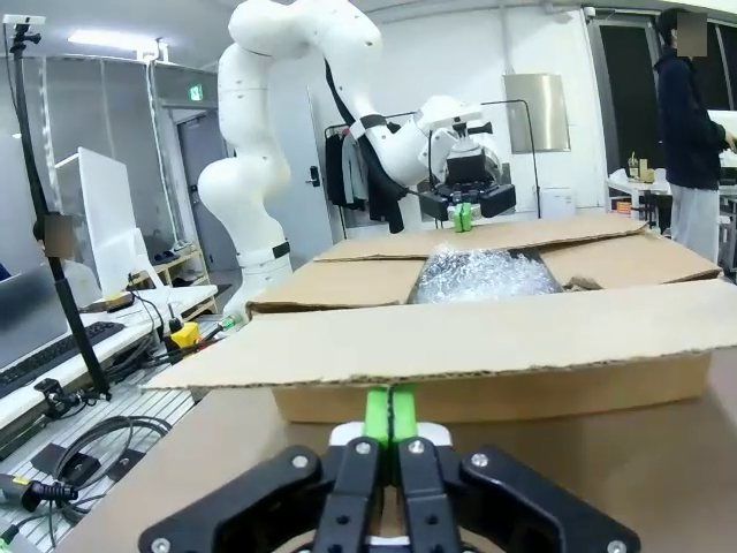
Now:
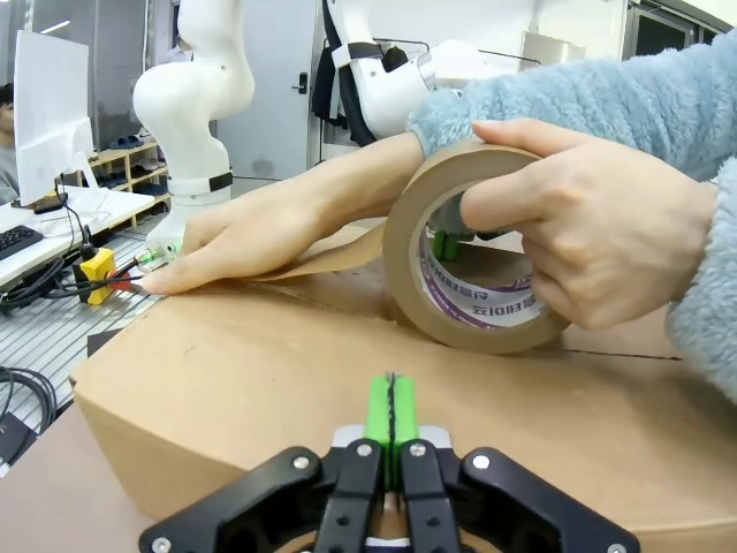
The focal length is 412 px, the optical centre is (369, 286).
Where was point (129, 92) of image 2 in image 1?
[155, 212]
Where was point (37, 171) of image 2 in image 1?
[112, 268]
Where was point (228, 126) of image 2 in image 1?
hidden
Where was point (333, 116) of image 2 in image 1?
[350, 201]
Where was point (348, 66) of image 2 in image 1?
[364, 135]
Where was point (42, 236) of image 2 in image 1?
[122, 326]
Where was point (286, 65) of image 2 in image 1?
[296, 162]
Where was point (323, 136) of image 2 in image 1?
[344, 221]
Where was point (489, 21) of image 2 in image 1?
[468, 75]
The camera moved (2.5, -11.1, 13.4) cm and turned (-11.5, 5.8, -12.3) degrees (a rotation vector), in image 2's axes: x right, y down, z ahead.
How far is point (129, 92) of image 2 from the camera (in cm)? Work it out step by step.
In image 1: (155, 212)
Lens distortion: too large to triangulate
Depth by eye: about 271.8 cm
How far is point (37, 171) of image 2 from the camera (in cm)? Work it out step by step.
In image 1: (112, 268)
Lens distortion: too large to triangulate
Depth by eye: about 63.1 cm
